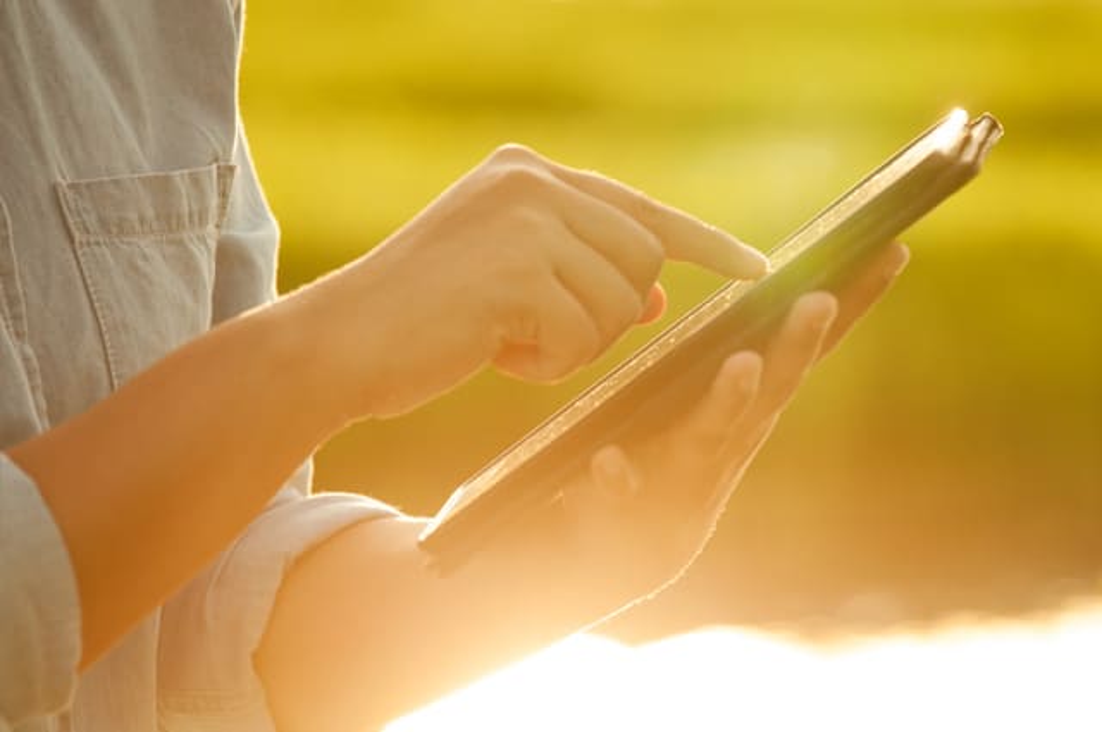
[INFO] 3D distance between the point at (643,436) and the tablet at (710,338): 4.6 centimetres
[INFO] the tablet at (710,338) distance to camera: 97.4 centimetres
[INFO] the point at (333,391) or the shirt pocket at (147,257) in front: The point at (333,391)
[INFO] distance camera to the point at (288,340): 95.4 centimetres
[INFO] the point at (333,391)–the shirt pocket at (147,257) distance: 17.4 centimetres
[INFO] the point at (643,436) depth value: 99.7 centimetres
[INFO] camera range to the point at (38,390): 103.2 centimetres
